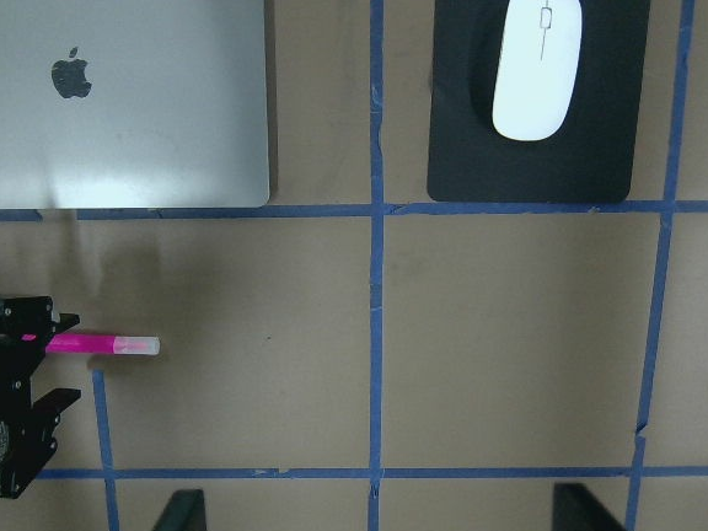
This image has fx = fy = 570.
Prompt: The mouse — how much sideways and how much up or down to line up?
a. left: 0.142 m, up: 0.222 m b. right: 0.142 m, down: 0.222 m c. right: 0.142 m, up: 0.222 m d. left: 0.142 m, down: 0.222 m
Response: c

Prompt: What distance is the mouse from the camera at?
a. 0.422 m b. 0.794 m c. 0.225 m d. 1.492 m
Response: a

